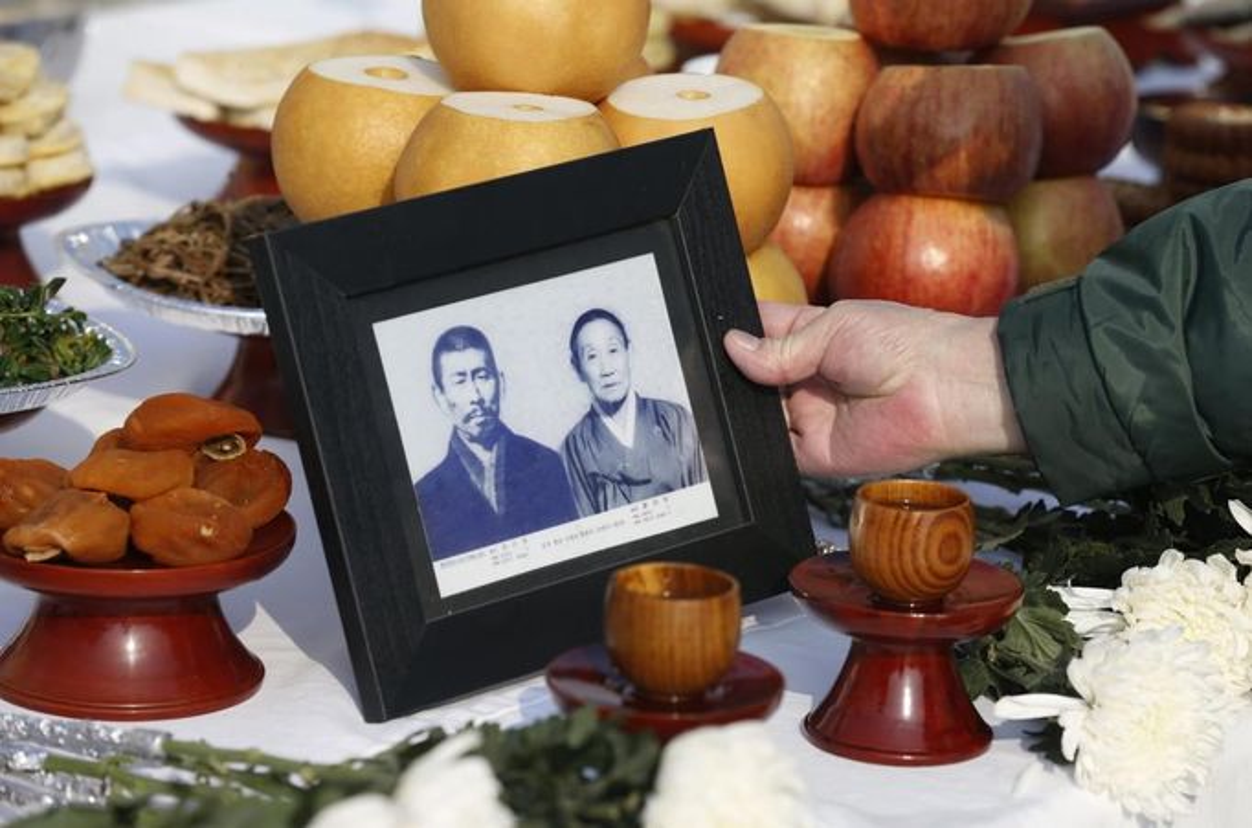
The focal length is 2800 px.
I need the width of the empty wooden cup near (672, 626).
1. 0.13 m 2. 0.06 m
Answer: 2. 0.06 m
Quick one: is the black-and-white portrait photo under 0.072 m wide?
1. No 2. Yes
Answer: 1. No
